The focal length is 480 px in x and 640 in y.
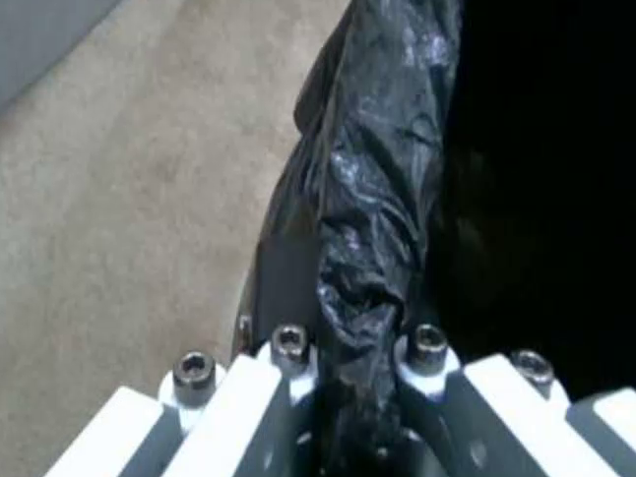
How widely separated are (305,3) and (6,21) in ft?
1.790

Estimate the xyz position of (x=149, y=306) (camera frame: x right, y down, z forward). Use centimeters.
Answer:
(-18.7, 5.6, 52.2)

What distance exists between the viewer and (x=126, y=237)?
55.3cm

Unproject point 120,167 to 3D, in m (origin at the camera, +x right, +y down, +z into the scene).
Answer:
(-0.253, -0.068, 0.599)

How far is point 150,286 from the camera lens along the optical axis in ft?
1.751

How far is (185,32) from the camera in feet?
2.519

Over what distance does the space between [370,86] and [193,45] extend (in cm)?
70.9

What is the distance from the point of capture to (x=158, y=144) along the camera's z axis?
2.091ft

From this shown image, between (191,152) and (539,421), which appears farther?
(191,152)

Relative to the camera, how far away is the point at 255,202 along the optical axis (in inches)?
25.38

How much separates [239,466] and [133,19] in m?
0.788

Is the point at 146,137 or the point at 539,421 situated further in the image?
the point at 146,137

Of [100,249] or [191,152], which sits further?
[191,152]

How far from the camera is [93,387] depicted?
1.512ft

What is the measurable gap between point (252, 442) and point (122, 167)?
0.591 meters

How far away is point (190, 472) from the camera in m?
0.062

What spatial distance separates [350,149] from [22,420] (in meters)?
0.446

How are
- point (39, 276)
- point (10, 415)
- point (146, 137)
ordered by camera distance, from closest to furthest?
1. point (10, 415)
2. point (39, 276)
3. point (146, 137)

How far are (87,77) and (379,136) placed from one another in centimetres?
65.8

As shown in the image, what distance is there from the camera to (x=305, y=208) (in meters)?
0.116

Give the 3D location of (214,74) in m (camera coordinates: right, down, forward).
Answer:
(-0.163, -0.195, 0.744)

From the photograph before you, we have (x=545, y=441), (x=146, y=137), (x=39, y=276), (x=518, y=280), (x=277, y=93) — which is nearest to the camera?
(x=545, y=441)

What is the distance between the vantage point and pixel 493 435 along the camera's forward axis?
0.236ft
